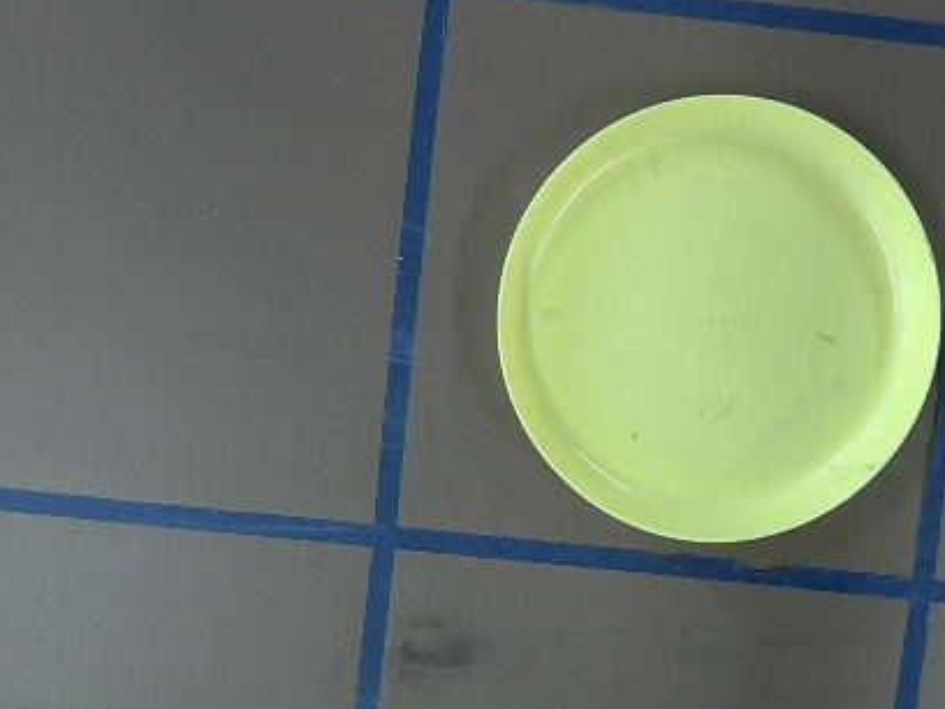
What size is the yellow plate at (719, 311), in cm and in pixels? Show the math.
True span ≈ 18.6 cm
Edge pixels: (719, 96), (719, 543)
Apparent span = 543 - 96 = 447 px
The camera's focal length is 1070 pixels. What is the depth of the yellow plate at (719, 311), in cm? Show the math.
Distance = focal length × true span / apparent span = 1070 × 18.6 / 447 = 44.5 cm
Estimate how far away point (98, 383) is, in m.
0.456
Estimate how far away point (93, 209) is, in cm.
45.1
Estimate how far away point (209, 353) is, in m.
0.457
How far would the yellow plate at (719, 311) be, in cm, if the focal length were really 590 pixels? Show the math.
Distance = focal length × true span / apparent span = 590 × 18.6 / 447 = 24.6 cm
